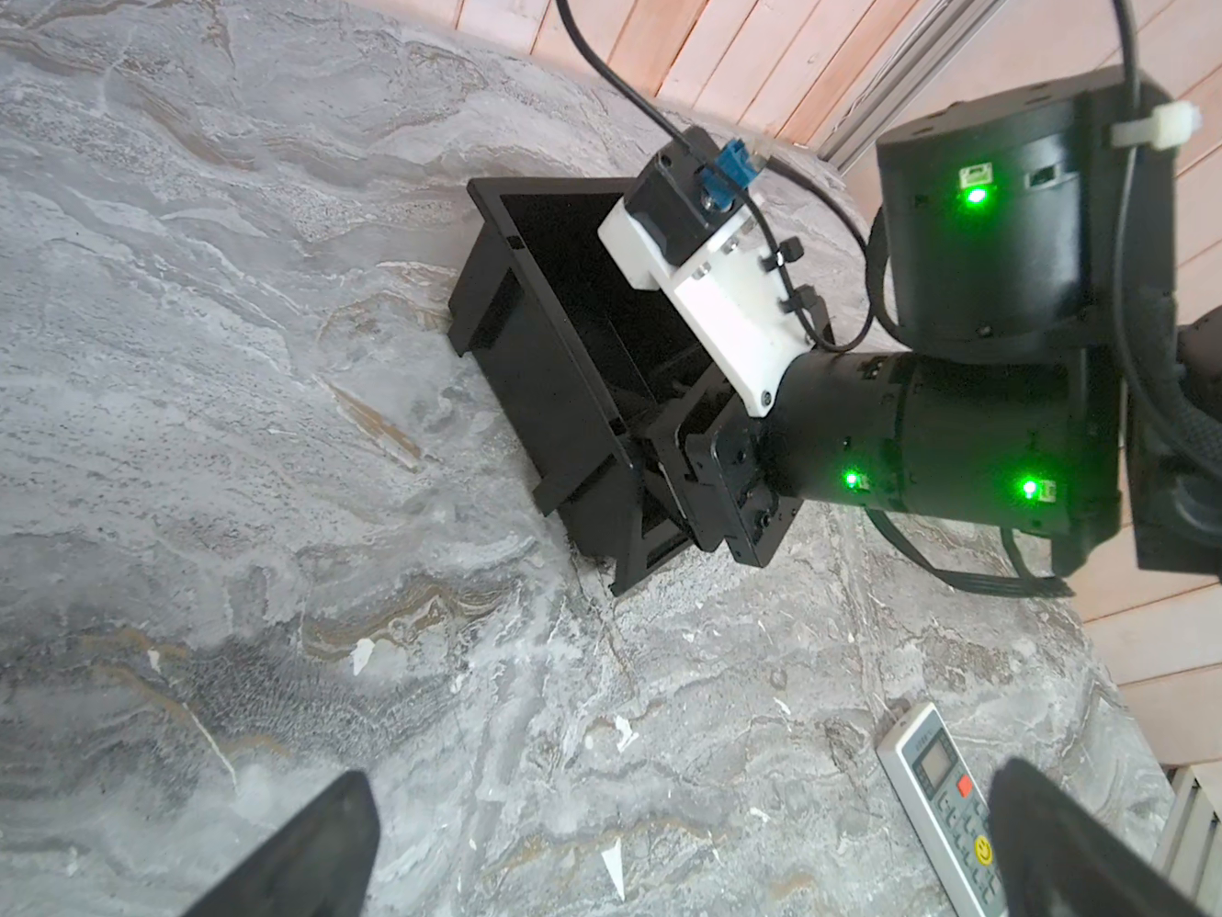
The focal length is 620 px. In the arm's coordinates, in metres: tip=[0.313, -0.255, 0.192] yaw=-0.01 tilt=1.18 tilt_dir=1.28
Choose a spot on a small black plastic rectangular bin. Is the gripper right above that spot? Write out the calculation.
Small black plastic rectangular bin: pixel (544, 305)
Where the gripper would land: (403, 861)
Offset right in the image: about -0.009 m, after correcting for the viewing angle (in raw pixels, the point is right of the landing spot)
Offset up in the image: about 0.183 m
Image right, in the arm's axes = (cos(yaw), sin(yaw)) = (cos(-0.01), sin(-0.01)) = (1.000, -0.010)
Image up, in the arm's axes = (-sin(yaw), cos(yaw)) = (0.010, 1.000)
Move = offset right * image right + offset up * image up = -0.009 * (1.000, -0.010) + 0.183 * (0.010, 1.000) = (-0.007, 0.183) m
New position = tip + move = (0.313, -0.255) + (-0.007, 0.183) = (0.306, -0.072) m
Length of the move = sqrt((-0.007)^2 + 0.183^2) = 0.183 m
Lined up (within 0.02 m)? 0.183 >= 0.02, so no
